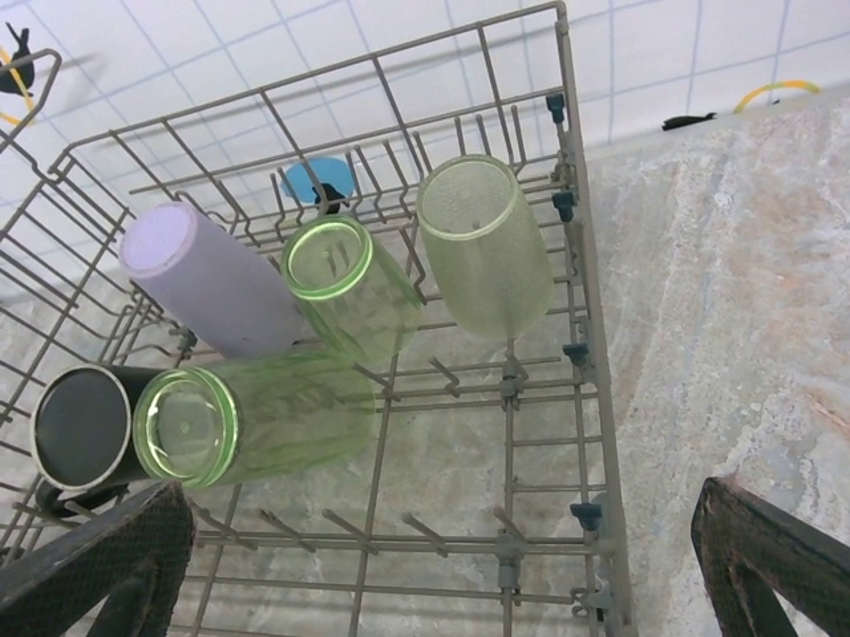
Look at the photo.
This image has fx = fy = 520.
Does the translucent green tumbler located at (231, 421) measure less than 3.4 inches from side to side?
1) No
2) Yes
2
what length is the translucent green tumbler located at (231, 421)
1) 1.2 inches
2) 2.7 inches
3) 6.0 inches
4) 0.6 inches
3
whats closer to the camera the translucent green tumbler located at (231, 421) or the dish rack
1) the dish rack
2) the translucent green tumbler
2
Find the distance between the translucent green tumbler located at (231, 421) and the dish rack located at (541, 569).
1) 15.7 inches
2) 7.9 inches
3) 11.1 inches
2
